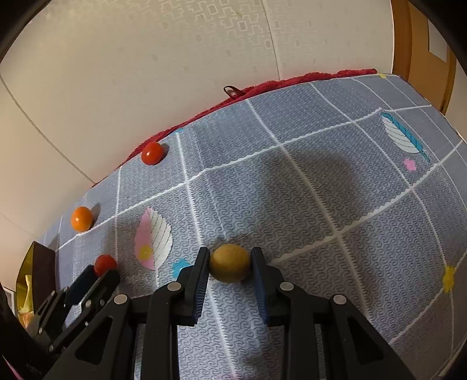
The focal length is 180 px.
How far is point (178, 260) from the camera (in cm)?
14.5
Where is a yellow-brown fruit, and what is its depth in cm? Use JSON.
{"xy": [230, 262], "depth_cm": 10.6}
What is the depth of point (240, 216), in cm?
14.8
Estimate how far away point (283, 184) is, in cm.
15.2
